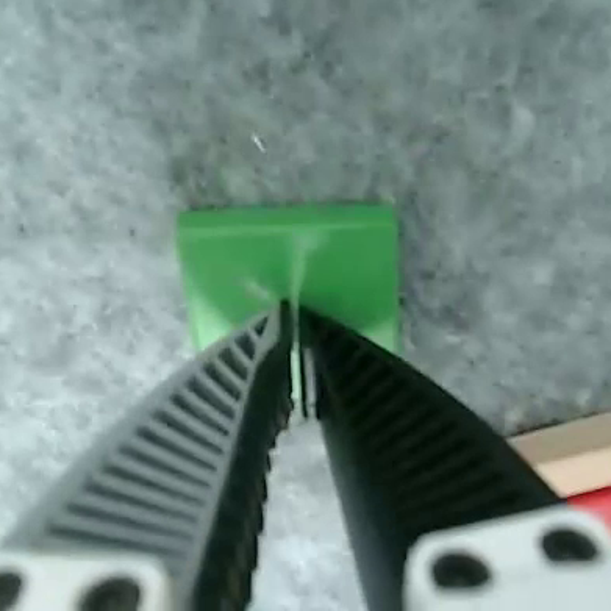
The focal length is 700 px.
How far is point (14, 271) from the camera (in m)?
0.11
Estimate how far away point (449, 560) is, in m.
0.07
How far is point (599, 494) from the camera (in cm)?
12.5
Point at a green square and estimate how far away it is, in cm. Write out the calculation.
Location: (327, 258)
Endpoints: (183, 278), (397, 278)
Span in pixels = 397 - 183 = 214 px
Physical span: about 3.4 cm
Distance = focal length * physical span / span in pixels = 700 * 3.4 / 214 = 11.1 cm
